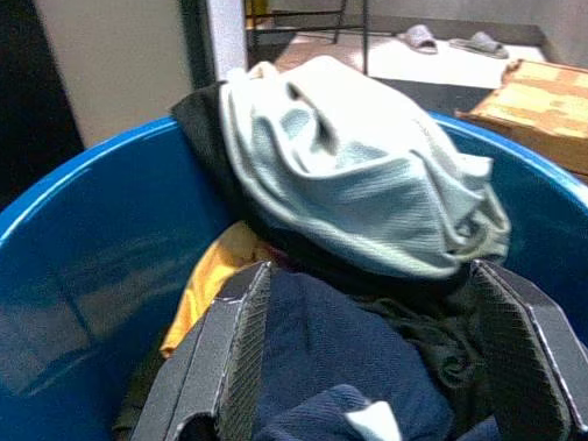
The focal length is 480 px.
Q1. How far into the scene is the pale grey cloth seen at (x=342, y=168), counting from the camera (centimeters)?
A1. That's 24.5 cm.

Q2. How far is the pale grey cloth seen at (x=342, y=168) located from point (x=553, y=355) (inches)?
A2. Close to 7.1 in.

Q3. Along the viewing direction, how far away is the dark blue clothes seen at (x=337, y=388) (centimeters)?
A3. The depth is 19.8 cm.

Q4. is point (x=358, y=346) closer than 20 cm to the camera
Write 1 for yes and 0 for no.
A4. 0

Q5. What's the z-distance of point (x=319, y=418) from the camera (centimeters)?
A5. 19.1 cm or so.

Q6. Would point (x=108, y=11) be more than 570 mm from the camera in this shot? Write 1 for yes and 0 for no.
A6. 1

